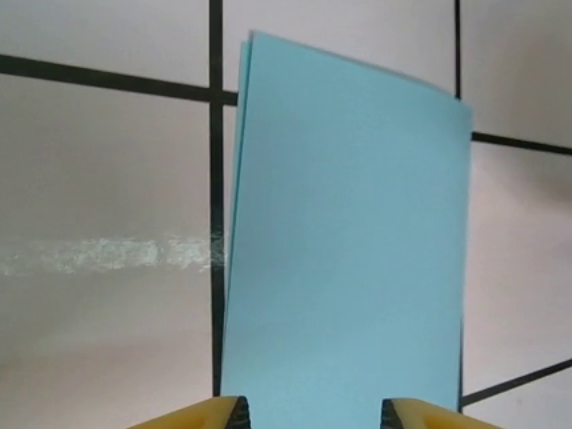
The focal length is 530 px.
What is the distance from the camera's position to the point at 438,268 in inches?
7.30

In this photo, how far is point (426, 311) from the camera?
0.596 ft

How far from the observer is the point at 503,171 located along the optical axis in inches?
8.30

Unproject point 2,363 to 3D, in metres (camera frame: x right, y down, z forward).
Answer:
(-0.057, 0.030, 0.107)

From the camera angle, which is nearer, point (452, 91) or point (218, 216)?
point (218, 216)

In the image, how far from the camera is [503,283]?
8.26 inches

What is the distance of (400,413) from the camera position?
82 millimetres

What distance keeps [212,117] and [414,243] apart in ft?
0.273

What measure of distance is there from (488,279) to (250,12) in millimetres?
134

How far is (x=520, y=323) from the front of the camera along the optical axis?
0.217 metres

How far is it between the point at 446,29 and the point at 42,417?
0.572 feet

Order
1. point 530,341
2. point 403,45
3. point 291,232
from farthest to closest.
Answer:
point 530,341, point 403,45, point 291,232

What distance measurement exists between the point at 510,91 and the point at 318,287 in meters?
0.126

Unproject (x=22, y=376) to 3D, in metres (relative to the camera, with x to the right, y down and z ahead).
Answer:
(-0.054, 0.033, 0.109)

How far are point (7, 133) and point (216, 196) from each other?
0.048m

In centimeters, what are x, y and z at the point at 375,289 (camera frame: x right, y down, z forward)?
(2.9, 2.4, 16.8)

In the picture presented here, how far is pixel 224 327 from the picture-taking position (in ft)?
0.447

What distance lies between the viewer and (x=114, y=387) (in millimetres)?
119

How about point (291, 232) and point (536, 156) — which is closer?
point (291, 232)

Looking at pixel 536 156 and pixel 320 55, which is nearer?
pixel 320 55

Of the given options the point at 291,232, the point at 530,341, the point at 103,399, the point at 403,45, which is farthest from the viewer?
the point at 530,341

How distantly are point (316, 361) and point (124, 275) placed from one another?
0.206 ft

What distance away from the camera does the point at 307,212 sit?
0.152 metres
